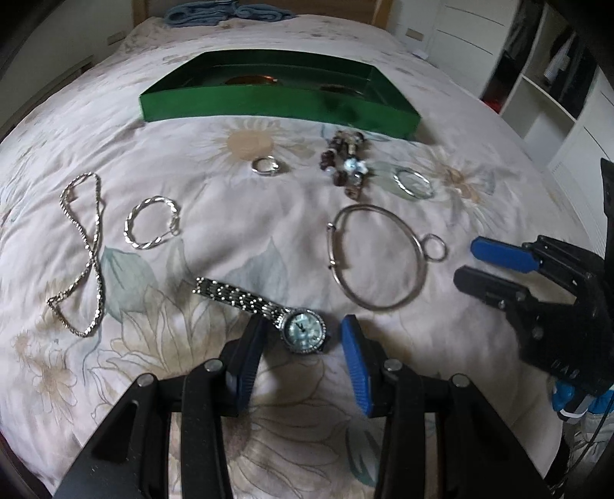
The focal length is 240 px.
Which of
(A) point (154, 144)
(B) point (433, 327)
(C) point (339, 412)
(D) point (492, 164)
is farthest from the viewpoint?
(D) point (492, 164)

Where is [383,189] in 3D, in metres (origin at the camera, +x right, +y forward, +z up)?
(0.060, 0.166, 0.052)

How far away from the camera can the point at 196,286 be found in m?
0.11

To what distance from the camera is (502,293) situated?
3.90 inches

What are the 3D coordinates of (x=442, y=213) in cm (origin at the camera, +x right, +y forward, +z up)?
(11.3, 16.5, 3.7)

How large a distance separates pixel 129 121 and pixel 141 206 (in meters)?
0.16

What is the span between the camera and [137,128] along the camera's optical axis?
17.8cm

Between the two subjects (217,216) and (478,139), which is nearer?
(217,216)

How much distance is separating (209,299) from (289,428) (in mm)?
74

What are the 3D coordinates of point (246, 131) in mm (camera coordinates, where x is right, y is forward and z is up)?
(-49, 177, 108)

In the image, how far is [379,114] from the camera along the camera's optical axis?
19.5cm

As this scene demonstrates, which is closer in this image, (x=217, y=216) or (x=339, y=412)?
(x=339, y=412)

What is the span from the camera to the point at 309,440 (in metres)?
0.08

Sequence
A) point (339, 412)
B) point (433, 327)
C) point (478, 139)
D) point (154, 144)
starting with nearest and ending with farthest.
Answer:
point (339, 412) < point (433, 327) < point (154, 144) < point (478, 139)

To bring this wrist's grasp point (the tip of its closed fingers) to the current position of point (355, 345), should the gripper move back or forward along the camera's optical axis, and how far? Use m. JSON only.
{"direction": "back", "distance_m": 0.039}

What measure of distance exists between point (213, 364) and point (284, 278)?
0.06 metres

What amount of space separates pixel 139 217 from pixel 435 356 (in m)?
0.20

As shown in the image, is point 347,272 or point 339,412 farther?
point 347,272

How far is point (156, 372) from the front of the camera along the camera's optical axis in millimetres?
88

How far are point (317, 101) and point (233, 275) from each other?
0.18m

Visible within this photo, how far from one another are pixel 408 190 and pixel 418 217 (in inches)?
1.07

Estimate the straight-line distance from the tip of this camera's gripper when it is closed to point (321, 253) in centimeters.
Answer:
3.9

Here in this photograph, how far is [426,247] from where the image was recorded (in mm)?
146

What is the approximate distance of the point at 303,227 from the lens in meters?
0.14

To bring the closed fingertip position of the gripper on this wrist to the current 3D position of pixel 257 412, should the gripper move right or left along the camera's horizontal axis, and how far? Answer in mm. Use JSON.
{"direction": "left", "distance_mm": 20}

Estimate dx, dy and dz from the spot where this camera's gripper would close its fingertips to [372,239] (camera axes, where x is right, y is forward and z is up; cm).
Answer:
(4.3, 1.1, 4.6)

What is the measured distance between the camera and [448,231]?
0.16 m
